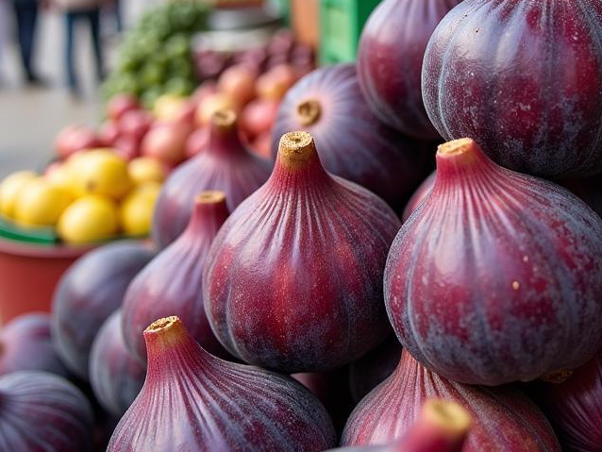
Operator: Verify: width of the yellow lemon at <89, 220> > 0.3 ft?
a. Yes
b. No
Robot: b
